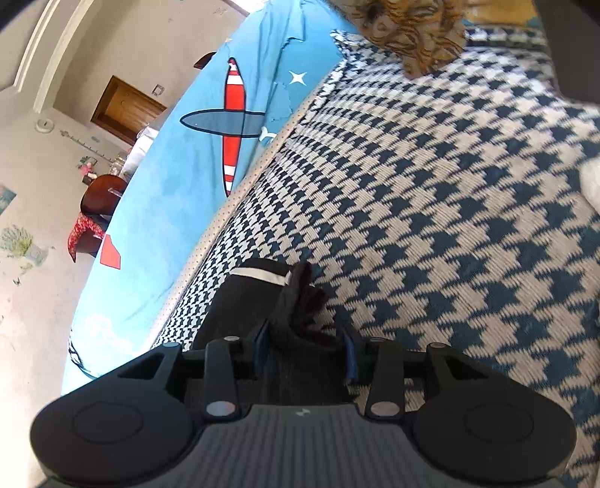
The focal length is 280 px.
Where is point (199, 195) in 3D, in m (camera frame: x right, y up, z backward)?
(-0.154, 0.097, -0.392)

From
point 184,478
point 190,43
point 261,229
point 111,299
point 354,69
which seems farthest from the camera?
point 190,43

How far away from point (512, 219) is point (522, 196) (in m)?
0.014

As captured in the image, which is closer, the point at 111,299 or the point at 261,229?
the point at 261,229

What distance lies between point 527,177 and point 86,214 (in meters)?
1.807

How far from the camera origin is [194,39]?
100.74 inches

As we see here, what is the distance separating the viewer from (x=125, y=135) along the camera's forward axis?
10.479 feet

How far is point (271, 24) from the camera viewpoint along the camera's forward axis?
0.296 metres

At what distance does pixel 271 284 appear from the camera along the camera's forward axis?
0.603 ft

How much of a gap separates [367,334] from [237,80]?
373mm

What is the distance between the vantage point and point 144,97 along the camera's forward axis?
9.920 feet

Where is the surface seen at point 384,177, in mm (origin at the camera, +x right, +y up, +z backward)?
(58, 59, -186)

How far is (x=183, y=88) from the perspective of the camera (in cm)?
306.3

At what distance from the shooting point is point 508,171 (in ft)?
0.371

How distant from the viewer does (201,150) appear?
0.367m

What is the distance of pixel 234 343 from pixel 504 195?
141 millimetres

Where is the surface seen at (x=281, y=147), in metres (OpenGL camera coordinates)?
(-0.028, 0.154, -0.360)

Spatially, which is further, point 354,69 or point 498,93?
point 354,69

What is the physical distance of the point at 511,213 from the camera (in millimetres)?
107

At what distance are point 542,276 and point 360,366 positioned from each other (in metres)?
0.087

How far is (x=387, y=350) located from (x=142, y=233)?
0.433 meters

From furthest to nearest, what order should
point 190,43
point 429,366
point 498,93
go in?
point 190,43, point 498,93, point 429,366
